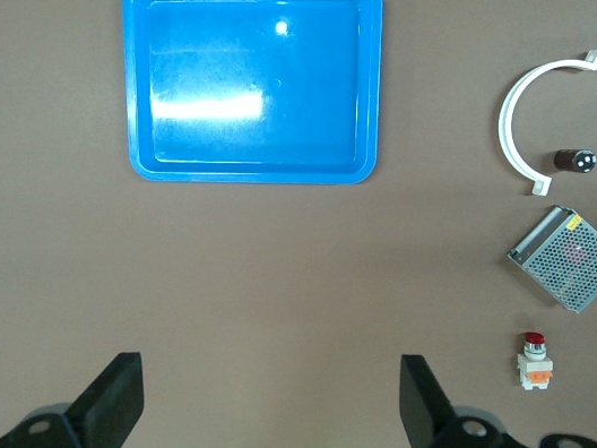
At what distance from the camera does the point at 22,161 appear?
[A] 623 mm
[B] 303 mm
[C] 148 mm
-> A
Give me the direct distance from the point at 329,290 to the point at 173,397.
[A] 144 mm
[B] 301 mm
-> B
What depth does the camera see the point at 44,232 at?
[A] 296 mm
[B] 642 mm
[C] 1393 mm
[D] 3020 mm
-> B
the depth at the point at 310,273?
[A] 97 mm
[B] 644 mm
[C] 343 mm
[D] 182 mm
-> B
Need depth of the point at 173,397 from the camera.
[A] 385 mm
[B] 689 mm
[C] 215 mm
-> B
